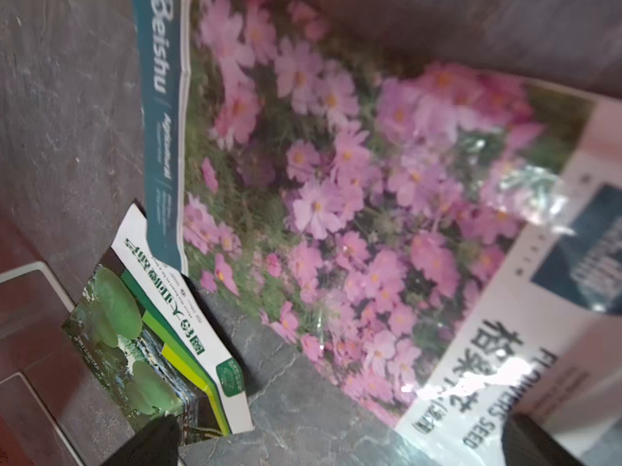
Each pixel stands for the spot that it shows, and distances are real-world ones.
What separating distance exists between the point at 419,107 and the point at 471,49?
0.051 ft

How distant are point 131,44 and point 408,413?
0.16 meters

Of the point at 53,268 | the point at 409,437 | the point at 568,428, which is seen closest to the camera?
the point at 568,428

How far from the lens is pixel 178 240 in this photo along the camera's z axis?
0.508 feet

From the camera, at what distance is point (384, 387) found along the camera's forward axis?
0.12 metres

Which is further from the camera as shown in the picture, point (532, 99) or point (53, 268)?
point (53, 268)

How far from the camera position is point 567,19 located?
63mm

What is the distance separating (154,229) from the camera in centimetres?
16.4

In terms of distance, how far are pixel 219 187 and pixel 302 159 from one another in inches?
1.52

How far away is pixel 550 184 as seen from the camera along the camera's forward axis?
0.07 m

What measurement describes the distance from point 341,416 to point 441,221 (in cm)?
9.4

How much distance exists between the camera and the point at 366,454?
139mm

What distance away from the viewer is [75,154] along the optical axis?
19.1 centimetres

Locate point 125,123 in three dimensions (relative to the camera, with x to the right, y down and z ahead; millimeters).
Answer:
(-80, -44, 157)

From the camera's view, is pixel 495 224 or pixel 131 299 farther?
pixel 131 299

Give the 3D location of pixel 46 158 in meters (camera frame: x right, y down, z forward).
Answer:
(-0.152, -0.040, 0.212)

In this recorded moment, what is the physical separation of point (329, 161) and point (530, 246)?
5.4 cm

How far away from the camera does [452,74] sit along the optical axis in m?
0.07

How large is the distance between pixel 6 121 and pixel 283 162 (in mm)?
217

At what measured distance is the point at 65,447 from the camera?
0.47 meters

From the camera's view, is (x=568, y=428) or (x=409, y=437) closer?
(x=568, y=428)

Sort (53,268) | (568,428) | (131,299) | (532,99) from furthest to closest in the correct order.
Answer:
1. (53,268)
2. (131,299)
3. (568,428)
4. (532,99)

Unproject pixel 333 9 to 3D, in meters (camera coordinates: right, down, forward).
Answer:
(0.006, -0.053, 0.089)
